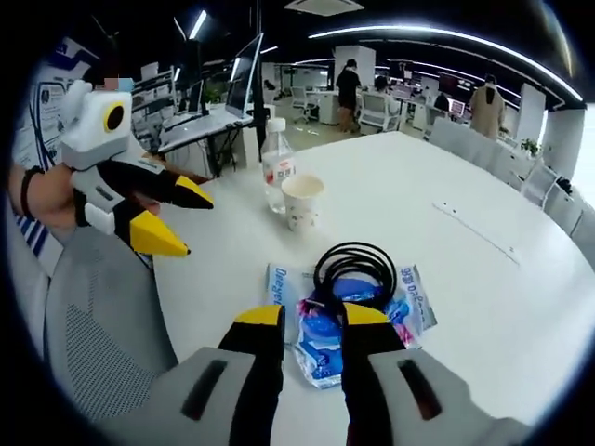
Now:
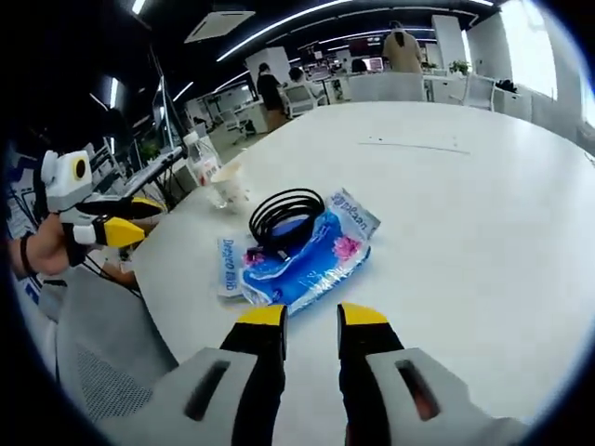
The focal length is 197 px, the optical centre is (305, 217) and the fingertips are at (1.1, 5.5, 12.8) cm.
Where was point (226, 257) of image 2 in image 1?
[275, 293]
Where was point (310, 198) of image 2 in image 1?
[384, 264]
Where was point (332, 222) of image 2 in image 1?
[403, 313]
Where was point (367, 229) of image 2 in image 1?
[423, 325]
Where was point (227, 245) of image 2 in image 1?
[279, 276]
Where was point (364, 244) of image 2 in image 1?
[416, 340]
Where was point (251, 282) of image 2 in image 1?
[305, 347]
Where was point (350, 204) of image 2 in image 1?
[416, 290]
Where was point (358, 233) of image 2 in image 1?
[415, 325]
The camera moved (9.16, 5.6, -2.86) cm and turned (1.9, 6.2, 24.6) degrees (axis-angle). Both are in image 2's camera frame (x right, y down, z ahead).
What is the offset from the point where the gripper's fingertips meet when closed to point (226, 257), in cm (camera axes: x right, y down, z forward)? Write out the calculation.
Same point in image 1: (275, 293)
Lens distortion: too large to triangulate
Depth ≈ 24.9 cm
Right of the camera ≈ -10.8 cm
Down from the camera ≈ 5.5 cm
From the fingertips = (right, down, depth) − fingertips = (-10.8, 5.5, 24.9) − (1.1, 5.5, 12.8) = (-11.9, 0.0, 12.1) cm
Between the fingers? no
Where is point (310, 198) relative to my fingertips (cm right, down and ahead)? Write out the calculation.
Same point in image 1: (384, 264)
Lens distortion: too large to triangulate
Depth ≈ 29.2 cm
Right of the camera = (x − centre x) × depth ÷ focal length = (310 − 305) × 29.2 ÷ 197 = 0.7 cm
Down from the camera = (y − centre y) × depth ÷ focal length = (198 − 217) × 29.2 ÷ 197 = -2.8 cm
From the fingertips = (right, down, depth) − fingertips = (0.7, -2.8, 29.2) − (1.1, 5.5, 12.8) = (-0.4, -8.3, 16.4) cm
Between the fingers? no
